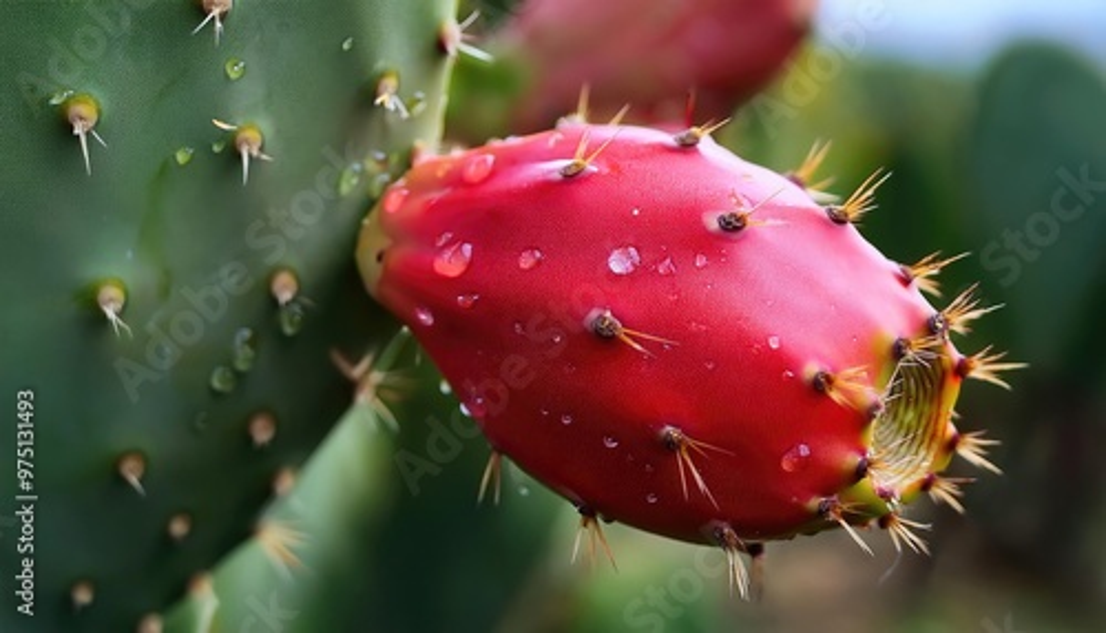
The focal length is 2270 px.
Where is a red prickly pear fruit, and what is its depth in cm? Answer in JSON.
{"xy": [677, 335], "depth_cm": 25.0}
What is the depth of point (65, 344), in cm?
27.8
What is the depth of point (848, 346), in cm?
24.7
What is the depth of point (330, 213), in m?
0.29
